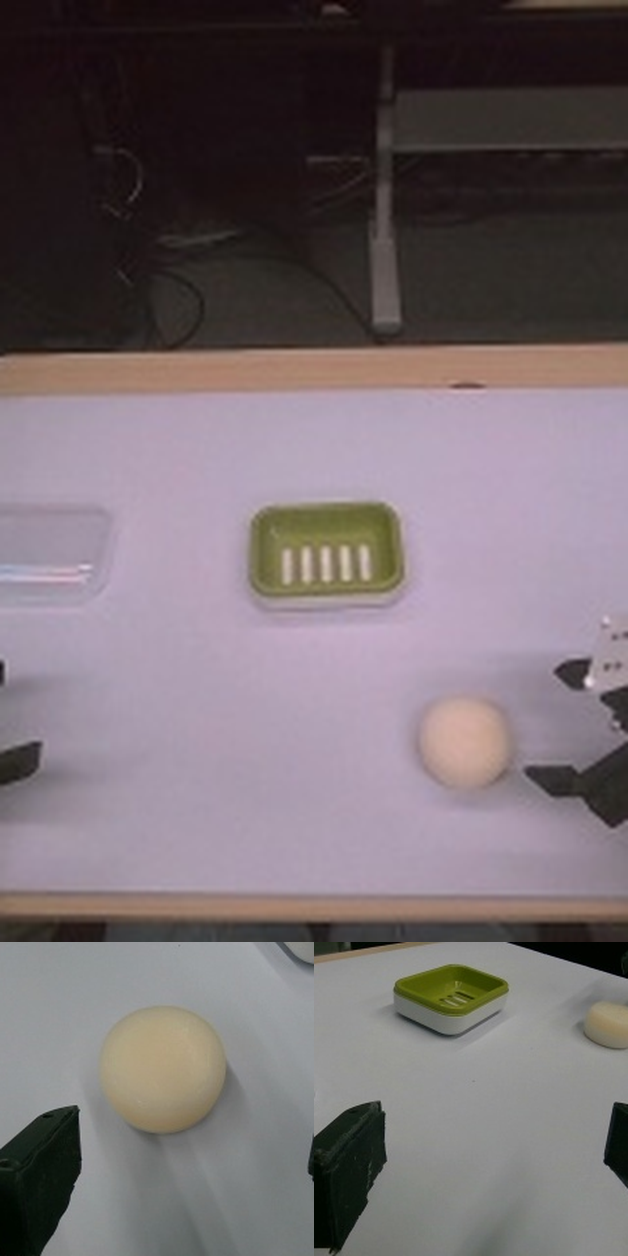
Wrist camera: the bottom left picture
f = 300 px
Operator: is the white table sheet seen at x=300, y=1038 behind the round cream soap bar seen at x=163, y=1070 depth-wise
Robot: yes
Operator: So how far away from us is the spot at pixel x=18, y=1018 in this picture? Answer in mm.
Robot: roughly 202 mm
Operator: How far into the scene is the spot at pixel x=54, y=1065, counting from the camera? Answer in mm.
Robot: roughly 187 mm
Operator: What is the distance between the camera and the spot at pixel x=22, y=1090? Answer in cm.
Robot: roughly 18.0 cm
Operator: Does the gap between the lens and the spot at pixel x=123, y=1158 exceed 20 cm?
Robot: no
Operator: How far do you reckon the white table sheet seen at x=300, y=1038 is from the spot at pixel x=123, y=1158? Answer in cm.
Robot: roughly 13.3 cm
